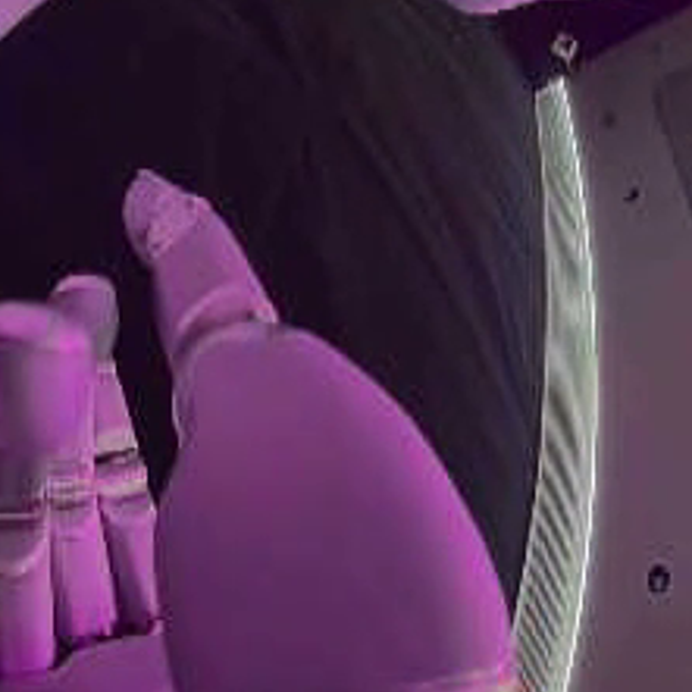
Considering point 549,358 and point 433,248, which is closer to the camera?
point 433,248

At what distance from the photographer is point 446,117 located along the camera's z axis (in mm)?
1439

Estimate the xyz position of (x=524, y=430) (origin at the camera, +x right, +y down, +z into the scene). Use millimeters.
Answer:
(711, 246, 1642)

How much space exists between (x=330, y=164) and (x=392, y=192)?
23.4 cm

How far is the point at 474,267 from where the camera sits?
1415 mm

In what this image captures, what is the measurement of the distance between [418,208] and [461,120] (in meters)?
0.570

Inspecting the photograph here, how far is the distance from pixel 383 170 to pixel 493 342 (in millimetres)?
655

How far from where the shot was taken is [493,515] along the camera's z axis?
1.377 meters

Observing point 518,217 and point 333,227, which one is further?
point 518,217

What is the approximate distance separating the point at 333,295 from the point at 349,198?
0.662 feet

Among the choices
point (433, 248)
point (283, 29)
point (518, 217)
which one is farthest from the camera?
point (518, 217)

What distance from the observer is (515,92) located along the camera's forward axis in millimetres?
2254

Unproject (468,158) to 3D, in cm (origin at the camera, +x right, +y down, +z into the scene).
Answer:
(46.6, -53.3, 151.9)

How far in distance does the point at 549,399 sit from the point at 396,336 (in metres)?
1.149

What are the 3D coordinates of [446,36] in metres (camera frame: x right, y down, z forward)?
(0.475, -0.992, 1.619)

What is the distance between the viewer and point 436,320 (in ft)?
3.888

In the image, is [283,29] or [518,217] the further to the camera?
[518,217]

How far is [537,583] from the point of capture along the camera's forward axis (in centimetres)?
152.3

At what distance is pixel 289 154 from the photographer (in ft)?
2.697

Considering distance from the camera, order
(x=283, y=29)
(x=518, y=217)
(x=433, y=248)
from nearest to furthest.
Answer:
(x=283, y=29) → (x=433, y=248) → (x=518, y=217)

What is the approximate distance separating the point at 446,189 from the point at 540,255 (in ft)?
3.174

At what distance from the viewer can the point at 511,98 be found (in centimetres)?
217.0

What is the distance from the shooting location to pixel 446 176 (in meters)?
1.349
